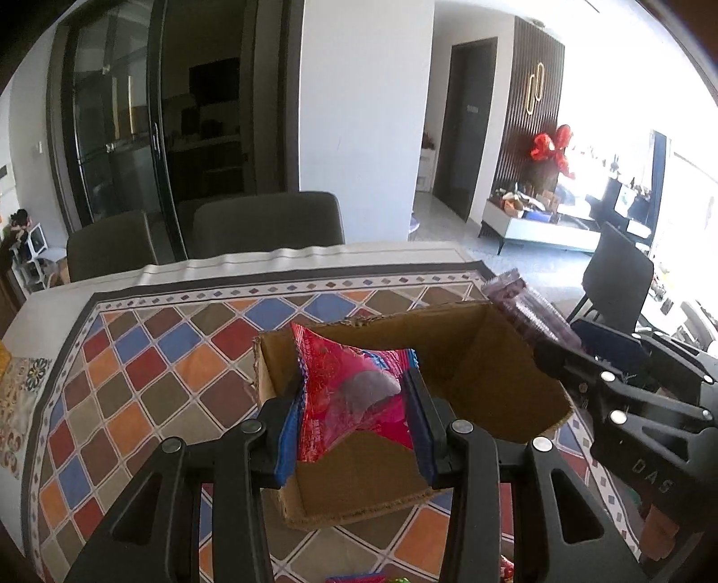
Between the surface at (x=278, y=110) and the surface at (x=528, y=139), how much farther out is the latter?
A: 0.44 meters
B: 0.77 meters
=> B
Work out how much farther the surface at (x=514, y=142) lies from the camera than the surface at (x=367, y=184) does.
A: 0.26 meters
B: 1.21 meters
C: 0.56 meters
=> C
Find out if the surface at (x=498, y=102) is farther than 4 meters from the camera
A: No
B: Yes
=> A
